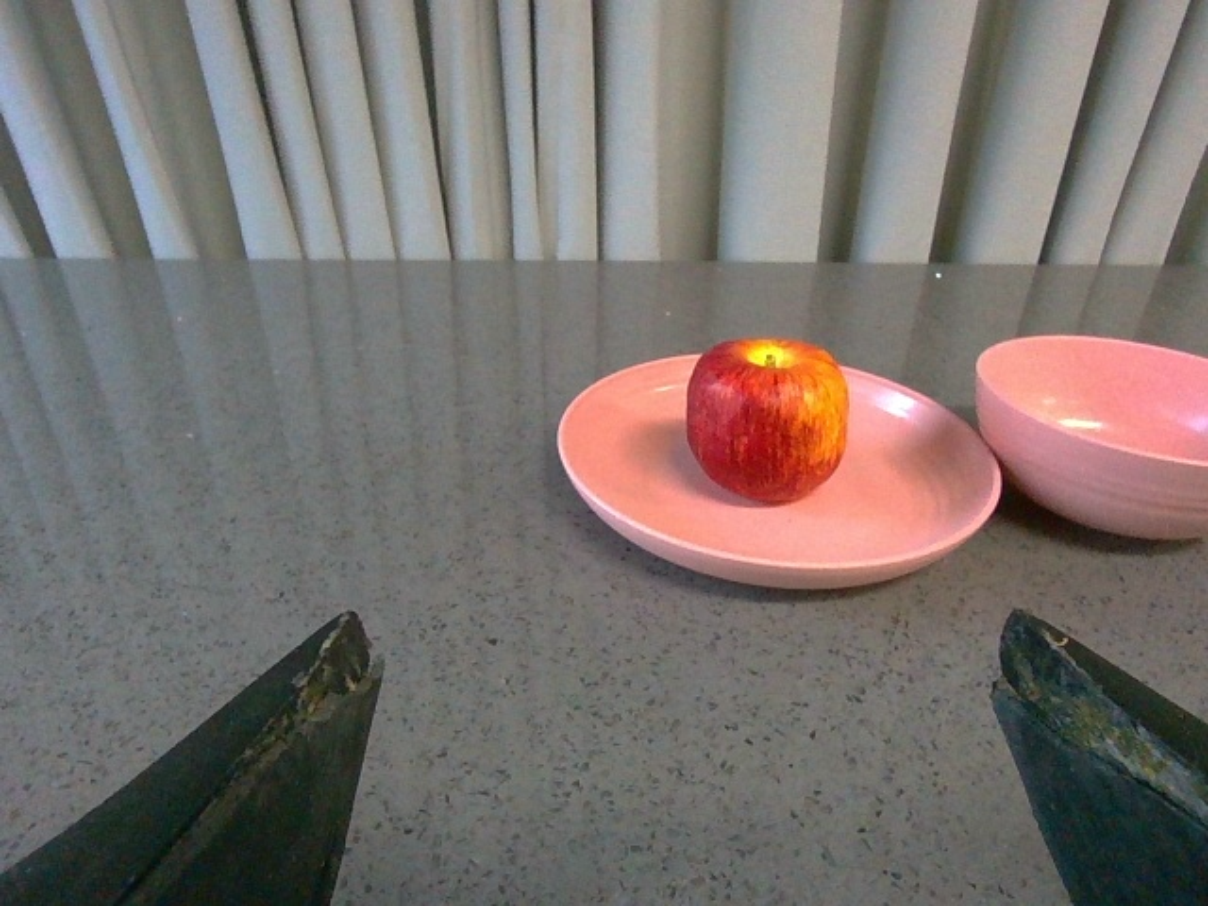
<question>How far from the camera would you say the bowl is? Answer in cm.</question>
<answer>around 38.5 cm</answer>
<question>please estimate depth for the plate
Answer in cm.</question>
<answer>around 35.3 cm</answer>
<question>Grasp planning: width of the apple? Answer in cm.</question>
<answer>around 6.5 cm</answer>
